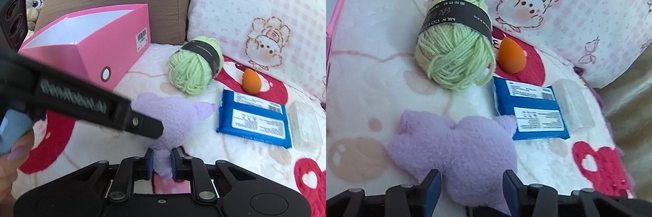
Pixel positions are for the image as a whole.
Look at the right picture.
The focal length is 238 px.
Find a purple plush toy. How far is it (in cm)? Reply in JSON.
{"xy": [457, 149], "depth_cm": 16.2}
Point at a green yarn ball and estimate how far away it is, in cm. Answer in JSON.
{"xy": [455, 54], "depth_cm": 20.4}
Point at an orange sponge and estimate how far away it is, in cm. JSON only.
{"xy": [510, 59], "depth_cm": 31.8}
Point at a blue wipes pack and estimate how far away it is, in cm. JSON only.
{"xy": [531, 111], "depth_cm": 28.5}
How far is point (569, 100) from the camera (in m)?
0.354
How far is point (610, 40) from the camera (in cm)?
45.3
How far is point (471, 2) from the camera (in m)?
0.227
